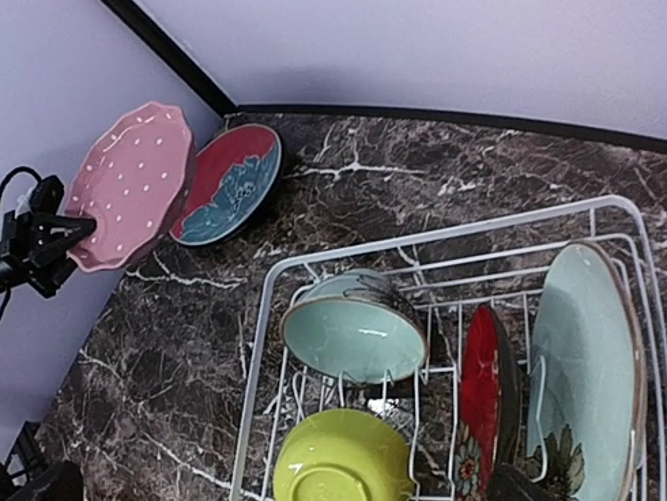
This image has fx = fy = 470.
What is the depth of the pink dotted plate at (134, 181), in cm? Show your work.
Physical size ≈ 19.6 cm
Opposite edges: (86, 272), (175, 108)
Size in pixels = √((175 − 86)² + (272 − 108)²) = 187 px
Distance = focal length × physical size ÷ size in pixels = 470 × 19.6 ÷ 187 = 49.3 cm
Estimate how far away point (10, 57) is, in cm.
60.3
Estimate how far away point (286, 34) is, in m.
0.596
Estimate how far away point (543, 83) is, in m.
0.424
